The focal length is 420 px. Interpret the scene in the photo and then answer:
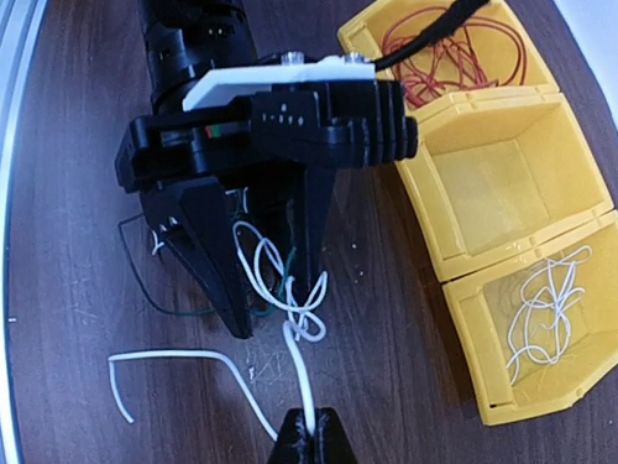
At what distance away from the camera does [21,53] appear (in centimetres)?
30.7

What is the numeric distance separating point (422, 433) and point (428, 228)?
16.3cm

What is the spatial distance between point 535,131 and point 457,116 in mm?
135

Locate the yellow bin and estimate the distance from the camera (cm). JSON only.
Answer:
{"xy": [446, 250], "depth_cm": 30.4}

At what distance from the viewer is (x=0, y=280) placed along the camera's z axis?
25.8 cm

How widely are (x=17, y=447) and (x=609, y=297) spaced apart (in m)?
0.511

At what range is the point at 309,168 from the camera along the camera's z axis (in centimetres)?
18.6

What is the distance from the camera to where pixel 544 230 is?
28.0 centimetres

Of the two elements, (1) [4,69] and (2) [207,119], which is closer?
(2) [207,119]

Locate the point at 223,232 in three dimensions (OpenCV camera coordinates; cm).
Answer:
(-3.5, 0.0, 16.9)

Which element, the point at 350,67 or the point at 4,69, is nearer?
the point at 350,67

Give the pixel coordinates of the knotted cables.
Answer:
(296, 311)

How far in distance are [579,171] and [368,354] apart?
0.252 metres

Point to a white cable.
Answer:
[298, 374]

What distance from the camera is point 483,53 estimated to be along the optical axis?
393 millimetres

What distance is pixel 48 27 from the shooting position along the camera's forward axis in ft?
1.053

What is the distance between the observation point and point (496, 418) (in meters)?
0.276

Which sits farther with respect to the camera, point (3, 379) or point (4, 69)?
point (4, 69)

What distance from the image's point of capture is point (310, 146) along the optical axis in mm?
113

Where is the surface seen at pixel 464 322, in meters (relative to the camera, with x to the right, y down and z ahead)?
(0.115, 0.068, 0.295)

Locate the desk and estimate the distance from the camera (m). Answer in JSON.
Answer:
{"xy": [64, 282], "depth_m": 0.271}
